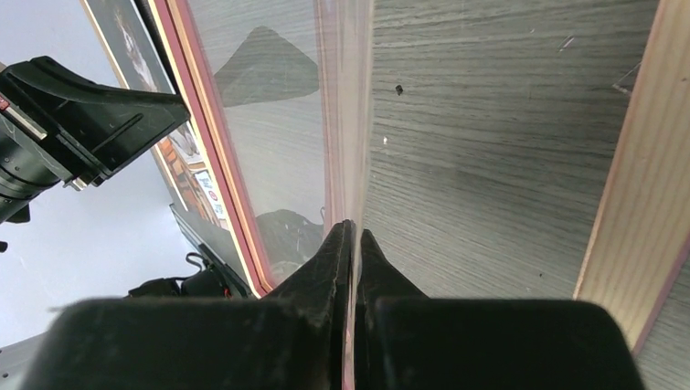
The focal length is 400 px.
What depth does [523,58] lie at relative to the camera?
10.6 centimetres

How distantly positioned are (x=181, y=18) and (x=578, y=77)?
11.10 inches

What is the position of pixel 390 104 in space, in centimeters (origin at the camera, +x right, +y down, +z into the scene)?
(1.8, -3.6, 15.8)

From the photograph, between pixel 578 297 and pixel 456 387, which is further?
pixel 578 297

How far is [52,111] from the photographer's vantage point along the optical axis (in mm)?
303

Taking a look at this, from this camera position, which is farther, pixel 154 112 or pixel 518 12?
pixel 154 112

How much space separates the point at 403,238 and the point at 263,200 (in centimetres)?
17.8

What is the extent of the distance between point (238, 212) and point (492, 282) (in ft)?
0.914

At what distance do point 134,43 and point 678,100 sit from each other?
0.513 meters

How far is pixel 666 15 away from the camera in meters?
0.077

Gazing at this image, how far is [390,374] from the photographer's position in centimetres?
3.1

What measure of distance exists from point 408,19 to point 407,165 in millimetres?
59

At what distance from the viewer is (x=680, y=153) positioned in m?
0.085

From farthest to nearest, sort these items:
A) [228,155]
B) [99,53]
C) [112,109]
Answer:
[99,53]
[228,155]
[112,109]

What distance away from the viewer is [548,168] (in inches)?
4.47

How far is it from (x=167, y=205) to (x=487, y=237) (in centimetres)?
89.0

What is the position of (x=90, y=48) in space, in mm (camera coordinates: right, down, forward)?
(-469, -269, 735)

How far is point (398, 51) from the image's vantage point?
141 mm

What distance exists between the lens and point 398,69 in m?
0.145

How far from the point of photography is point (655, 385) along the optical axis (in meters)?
0.115

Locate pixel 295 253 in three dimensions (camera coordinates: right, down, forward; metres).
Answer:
(-0.041, 0.049, 0.333)

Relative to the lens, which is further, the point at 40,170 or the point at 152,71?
the point at 152,71

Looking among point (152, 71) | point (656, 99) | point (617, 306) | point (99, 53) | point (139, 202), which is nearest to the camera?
point (656, 99)
